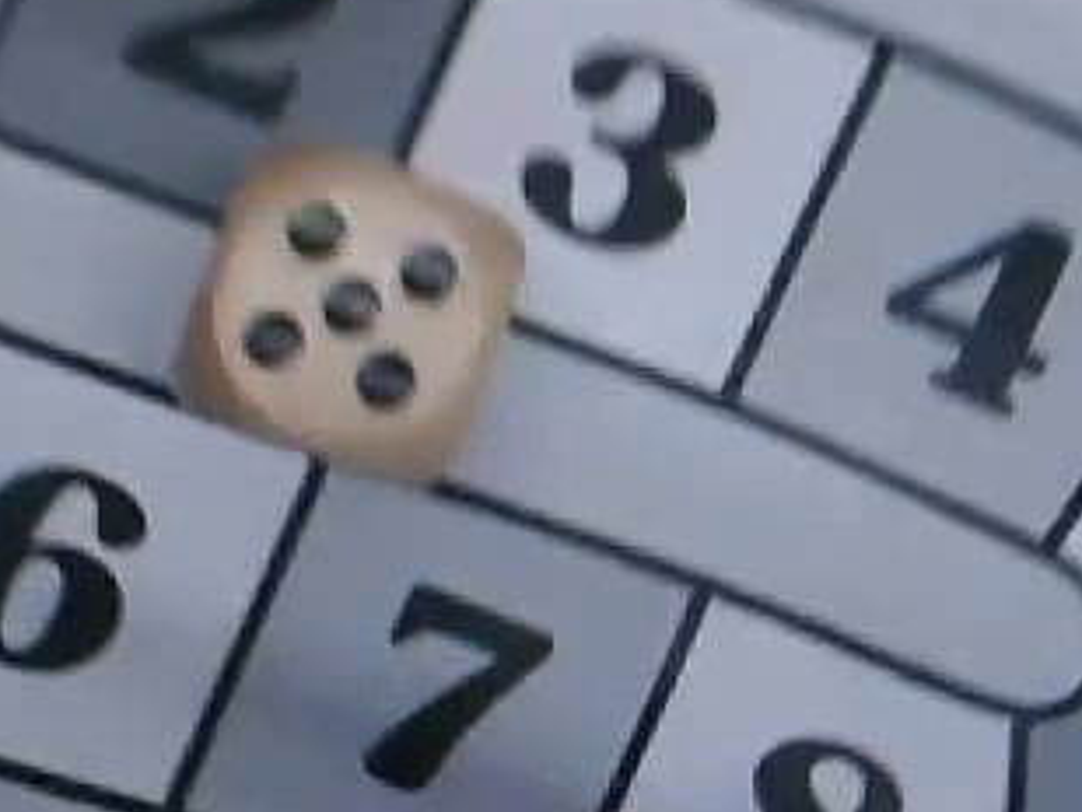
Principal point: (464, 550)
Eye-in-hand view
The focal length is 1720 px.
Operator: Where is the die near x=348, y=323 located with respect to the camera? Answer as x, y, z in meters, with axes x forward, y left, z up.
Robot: (0.163, 0.011, 0.022)
